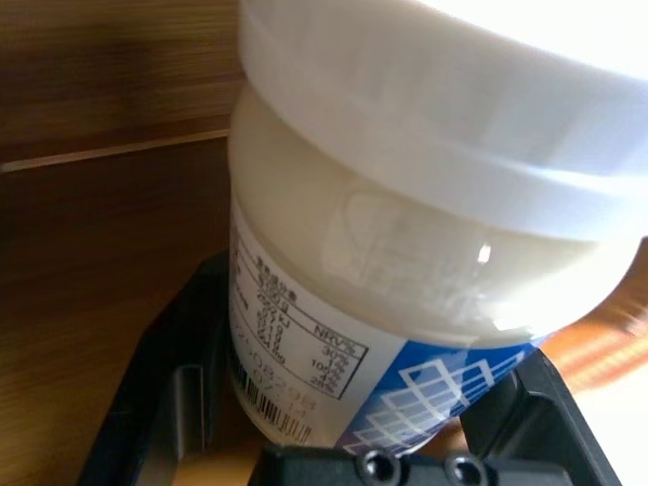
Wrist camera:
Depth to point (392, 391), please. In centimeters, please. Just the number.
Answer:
6.3
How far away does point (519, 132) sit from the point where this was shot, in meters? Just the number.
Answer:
0.043
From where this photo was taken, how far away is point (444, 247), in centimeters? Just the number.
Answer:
5.2
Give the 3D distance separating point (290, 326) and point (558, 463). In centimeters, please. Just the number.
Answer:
4.9
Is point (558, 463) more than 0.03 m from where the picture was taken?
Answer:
yes
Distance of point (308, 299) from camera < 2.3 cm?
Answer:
no
